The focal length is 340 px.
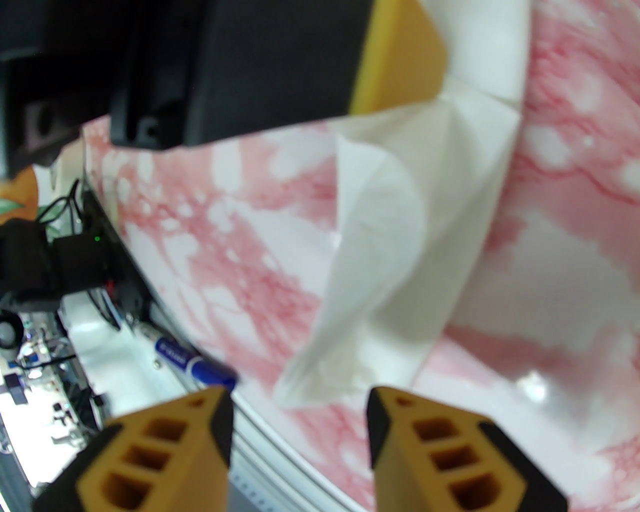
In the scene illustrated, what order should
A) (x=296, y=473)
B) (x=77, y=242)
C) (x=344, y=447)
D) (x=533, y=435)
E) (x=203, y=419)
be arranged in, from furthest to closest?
1. (x=77, y=242)
2. (x=296, y=473)
3. (x=344, y=447)
4. (x=533, y=435)
5. (x=203, y=419)

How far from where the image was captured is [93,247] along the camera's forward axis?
28.3 centimetres

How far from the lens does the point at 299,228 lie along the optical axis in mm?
150

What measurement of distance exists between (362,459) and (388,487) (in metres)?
0.104

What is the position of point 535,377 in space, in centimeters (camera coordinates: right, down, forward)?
(8.7, 5.0, 9.0)

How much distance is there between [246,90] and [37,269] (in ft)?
0.919

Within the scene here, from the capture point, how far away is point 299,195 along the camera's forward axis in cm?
14.7

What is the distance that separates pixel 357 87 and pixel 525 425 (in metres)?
0.134

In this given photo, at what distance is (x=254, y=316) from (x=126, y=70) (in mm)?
146

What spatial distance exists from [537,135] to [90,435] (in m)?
3.338

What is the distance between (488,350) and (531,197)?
0.186 feet

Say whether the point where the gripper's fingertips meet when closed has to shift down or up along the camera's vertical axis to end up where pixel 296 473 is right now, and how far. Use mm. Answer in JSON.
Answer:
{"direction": "down", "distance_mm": 109}

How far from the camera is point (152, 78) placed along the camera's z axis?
62mm

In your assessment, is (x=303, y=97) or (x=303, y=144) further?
(x=303, y=144)

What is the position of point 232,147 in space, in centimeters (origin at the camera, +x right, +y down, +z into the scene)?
(-3.6, -5.0, 17.0)

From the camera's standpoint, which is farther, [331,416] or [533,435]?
[331,416]

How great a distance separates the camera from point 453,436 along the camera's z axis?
0.195 ft

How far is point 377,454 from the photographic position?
7.4 centimetres

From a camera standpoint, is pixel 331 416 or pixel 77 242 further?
pixel 77 242

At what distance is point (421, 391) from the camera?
4.80 inches

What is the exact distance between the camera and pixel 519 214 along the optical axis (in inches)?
3.56

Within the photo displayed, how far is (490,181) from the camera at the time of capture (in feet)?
0.297

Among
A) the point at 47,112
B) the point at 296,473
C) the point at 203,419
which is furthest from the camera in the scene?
the point at 296,473

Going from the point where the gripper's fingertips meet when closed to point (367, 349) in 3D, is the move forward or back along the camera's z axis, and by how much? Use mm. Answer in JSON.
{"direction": "forward", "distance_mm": 41}

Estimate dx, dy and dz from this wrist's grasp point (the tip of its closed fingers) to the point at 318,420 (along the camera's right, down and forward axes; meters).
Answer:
(0.007, 0.048, 0.073)

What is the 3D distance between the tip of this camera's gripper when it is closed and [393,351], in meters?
0.050

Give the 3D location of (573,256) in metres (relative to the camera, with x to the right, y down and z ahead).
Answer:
(0.089, 0.005, 0.079)
